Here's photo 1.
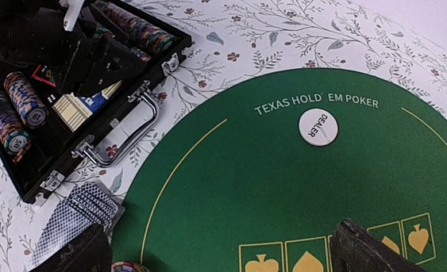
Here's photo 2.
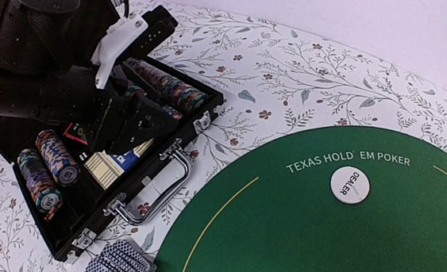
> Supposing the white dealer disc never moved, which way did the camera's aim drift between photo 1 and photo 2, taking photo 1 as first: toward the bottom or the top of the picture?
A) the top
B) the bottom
A) the top
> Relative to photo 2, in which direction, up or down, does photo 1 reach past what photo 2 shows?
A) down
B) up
A) down
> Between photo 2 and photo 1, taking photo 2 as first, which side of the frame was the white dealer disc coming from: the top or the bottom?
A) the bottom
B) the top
A) the bottom
